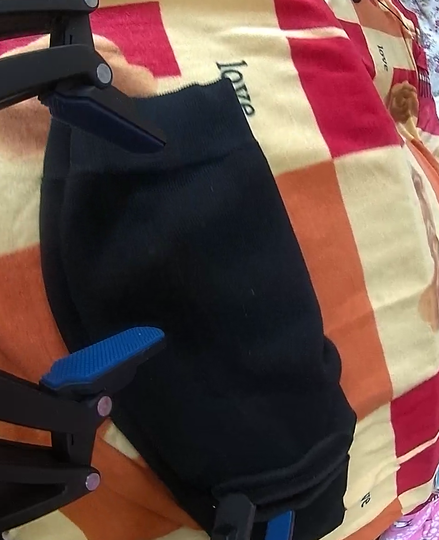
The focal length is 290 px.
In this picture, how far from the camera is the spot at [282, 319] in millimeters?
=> Around 168 mm.
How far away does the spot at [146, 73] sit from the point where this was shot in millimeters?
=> I'd estimate 163 mm.
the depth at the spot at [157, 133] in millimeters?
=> Its depth is about 100 mm.
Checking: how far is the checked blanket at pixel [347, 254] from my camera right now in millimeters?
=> About 220 mm from the camera.
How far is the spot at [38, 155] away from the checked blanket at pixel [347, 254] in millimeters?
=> Approximately 235 mm.
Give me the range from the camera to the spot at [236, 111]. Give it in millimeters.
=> Depth: 159 mm.
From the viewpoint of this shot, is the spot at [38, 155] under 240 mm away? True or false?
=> True
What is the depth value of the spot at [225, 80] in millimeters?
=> Maybe 155 mm.
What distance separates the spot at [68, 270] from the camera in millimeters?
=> That's 132 mm.
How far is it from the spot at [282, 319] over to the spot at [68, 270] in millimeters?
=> It comes to 122 mm.
